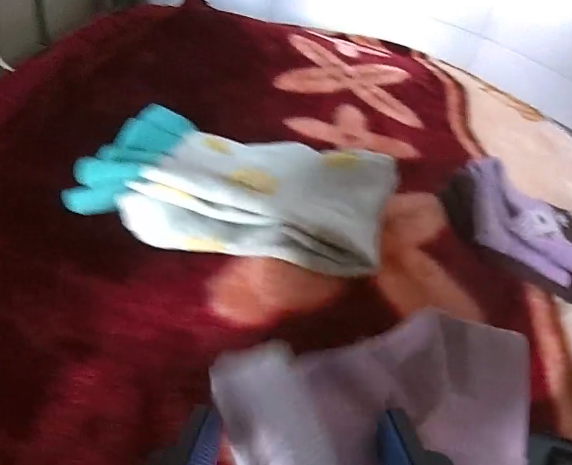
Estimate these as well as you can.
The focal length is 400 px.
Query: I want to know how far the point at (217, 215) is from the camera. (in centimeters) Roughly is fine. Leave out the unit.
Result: 17
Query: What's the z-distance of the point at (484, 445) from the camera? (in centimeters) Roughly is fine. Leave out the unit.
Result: 12
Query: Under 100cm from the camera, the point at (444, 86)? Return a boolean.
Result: true
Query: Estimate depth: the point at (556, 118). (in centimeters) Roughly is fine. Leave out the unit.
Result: 60
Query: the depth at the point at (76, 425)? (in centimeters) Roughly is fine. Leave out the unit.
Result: 11
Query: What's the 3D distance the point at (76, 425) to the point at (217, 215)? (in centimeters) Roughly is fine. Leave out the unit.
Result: 10
